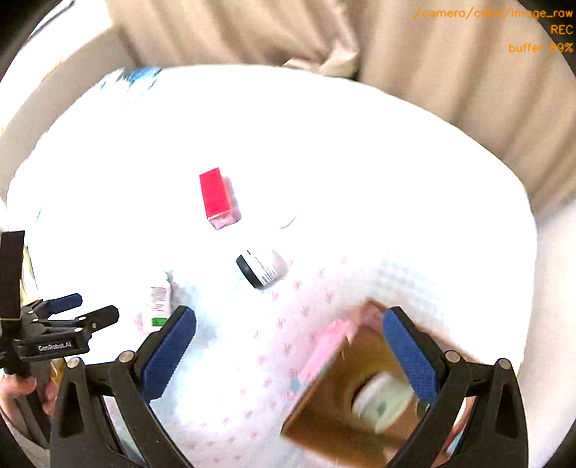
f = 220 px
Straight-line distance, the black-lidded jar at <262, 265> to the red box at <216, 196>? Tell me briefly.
The distance is about 145 millimeters.
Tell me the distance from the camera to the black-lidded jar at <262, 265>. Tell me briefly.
Somewhere near 288 millimeters.
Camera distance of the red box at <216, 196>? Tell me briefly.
I'd estimate 341 millimeters.
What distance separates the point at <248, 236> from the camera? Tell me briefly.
Somewhere near 353 millimeters.
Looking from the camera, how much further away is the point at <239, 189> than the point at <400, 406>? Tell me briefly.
The gap is 213 millimeters.
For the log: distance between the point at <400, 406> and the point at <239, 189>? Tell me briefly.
About 414 millimeters.
